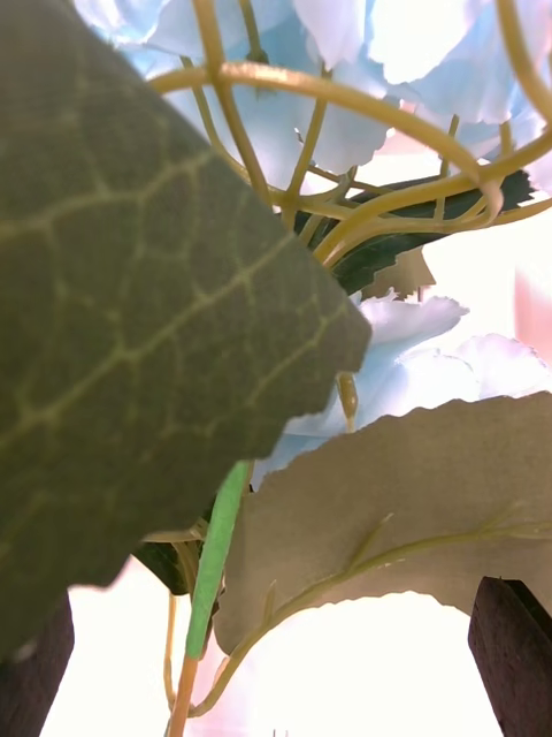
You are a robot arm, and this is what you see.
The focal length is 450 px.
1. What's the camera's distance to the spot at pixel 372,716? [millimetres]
148
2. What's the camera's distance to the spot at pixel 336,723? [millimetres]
148
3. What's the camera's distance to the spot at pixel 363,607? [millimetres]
162
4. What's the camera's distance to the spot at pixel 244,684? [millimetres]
158
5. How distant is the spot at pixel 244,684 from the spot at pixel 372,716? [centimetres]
4.4
